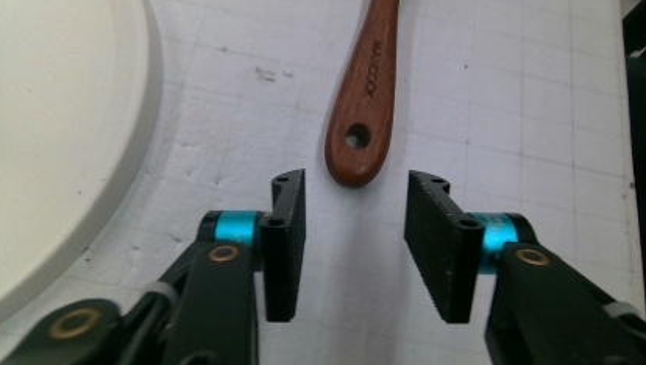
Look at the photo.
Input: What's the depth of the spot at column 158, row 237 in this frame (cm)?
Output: 12.0
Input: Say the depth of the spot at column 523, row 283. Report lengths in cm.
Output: 6.0
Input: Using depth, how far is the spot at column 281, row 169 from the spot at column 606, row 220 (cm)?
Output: 13.5
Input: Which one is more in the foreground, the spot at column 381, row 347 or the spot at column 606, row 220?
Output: spot at column 381, row 347
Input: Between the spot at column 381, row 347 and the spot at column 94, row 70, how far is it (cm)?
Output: 14.3
